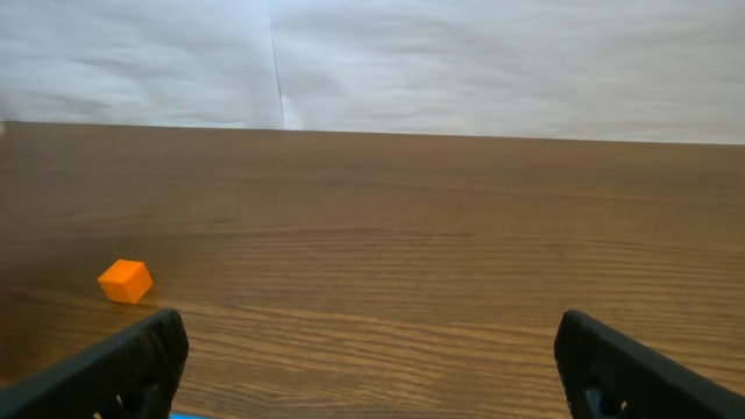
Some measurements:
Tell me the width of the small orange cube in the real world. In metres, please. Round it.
0.04
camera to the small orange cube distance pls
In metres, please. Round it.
0.32
